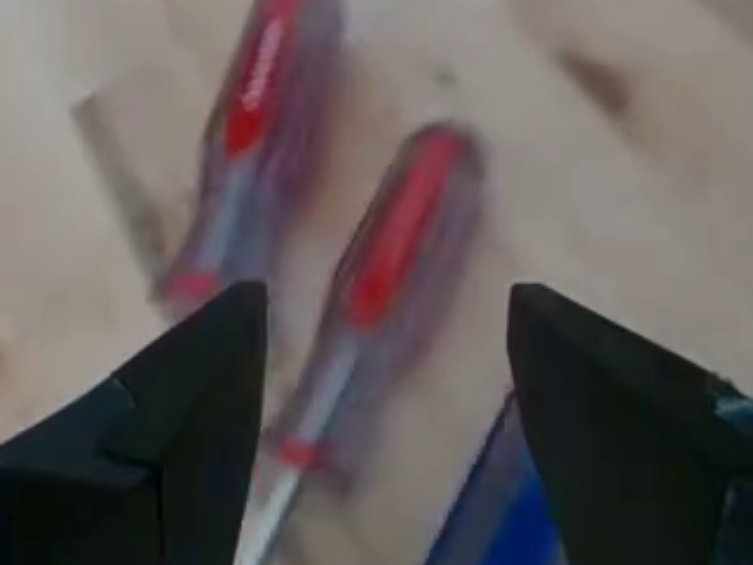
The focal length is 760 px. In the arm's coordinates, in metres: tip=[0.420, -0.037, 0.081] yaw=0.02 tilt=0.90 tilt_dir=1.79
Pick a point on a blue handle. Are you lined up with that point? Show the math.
Blue handle: at (479, 514)
Going straight down, the gripper lands at: (447, 421)
Error right in the picture ≈ 0.007 m
Error up in the picture ≈ -0.022 m
Picture right, in the arm's axes = (cos(yaw), sin(yaw)) = (cos(0.02), sin(0.02)) = (1.000, 0.020)
Picture up, in the arm's axes = (-sin(yaw), cos(yaw)) = (-0.020, 1.000)
Move = error right · picture right + error up · picture up = 0.007 · (1.000, 0.020) + (-0.022) · (-0.020, 1.000) = (0.007, -0.022) m
Goal = tip + move = (0.420, -0.037) + (0.007, -0.022) = (0.427, -0.059) m
Distance to move = √(0.007² + (-0.022)²) = 0.023 m
Lined up (within 0.02 m)? 0.023 ≥ 0.02, so no
